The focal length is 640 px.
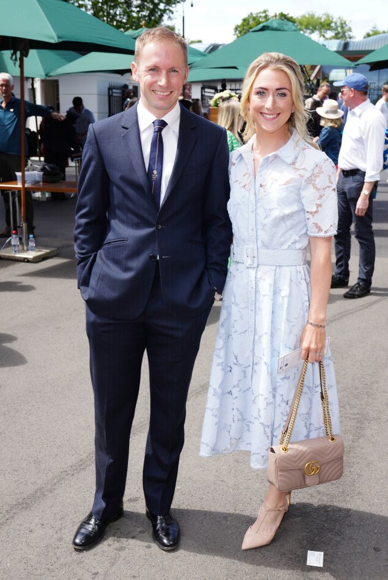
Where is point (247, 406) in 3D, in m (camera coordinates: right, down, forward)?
(0.24, 0.53, 2.91)

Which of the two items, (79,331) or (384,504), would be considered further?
(79,331)

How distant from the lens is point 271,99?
8.43 feet

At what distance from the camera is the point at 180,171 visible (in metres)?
2.54

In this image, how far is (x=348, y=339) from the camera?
5.66 metres

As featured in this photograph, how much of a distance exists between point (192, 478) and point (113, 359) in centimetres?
107

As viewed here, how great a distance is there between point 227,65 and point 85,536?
976 centimetres

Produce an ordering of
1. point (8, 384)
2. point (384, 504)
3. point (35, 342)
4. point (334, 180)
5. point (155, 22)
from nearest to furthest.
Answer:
1. point (334, 180)
2. point (384, 504)
3. point (8, 384)
4. point (35, 342)
5. point (155, 22)

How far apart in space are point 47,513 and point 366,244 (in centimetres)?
491

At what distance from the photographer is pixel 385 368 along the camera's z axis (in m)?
5.02

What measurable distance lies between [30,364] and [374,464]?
2.70 meters

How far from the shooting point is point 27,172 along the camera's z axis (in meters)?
8.86

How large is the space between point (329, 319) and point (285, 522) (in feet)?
11.0

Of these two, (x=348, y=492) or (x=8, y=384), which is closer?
(x=348, y=492)

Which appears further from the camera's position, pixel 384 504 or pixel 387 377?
pixel 387 377

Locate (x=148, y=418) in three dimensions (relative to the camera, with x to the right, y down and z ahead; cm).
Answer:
(-30, 83, 414)

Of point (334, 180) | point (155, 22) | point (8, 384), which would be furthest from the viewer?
point (155, 22)

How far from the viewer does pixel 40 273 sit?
25.9 ft

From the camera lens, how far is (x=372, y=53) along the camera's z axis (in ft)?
37.1

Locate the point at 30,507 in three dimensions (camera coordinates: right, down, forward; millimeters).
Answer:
(-794, 1056, 3115)

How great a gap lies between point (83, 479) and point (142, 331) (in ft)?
3.71

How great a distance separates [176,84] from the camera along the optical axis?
2510mm

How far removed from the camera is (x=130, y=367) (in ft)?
9.06
